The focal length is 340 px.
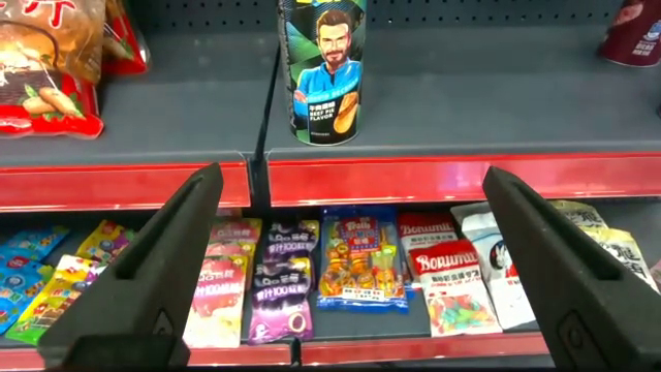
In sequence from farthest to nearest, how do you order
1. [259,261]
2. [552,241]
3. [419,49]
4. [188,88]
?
1. [259,261]
2. [419,49]
3. [188,88]
4. [552,241]

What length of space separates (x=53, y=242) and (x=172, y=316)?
2.756 feet

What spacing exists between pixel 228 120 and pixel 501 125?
254 mm

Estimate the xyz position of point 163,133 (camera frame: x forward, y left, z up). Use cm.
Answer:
(30.8, 15.0, 5.6)

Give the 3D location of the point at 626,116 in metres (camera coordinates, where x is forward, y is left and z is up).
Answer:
(0.316, -0.284, 0.075)

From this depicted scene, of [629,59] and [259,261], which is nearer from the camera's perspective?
[629,59]

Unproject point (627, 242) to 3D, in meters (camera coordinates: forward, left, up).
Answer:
(0.683, -0.614, -0.096)

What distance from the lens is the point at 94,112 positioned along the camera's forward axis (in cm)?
32.8

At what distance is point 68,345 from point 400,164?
247 mm

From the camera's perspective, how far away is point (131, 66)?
1.309 ft

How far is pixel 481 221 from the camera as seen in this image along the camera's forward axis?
2.209 feet

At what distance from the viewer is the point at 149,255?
8.4 centimetres

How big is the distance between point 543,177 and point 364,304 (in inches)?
15.23

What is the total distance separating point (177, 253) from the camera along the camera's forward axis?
0.287 feet

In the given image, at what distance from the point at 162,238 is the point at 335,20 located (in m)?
0.186

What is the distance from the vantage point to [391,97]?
1.141 feet

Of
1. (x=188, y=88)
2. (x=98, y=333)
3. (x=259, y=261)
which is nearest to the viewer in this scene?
(x=98, y=333)

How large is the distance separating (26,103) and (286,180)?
0.807ft

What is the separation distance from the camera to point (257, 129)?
1.013ft

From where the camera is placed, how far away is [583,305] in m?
0.077

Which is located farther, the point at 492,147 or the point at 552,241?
the point at 492,147

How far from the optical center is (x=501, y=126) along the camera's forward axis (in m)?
0.305

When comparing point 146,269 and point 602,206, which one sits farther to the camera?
point 602,206
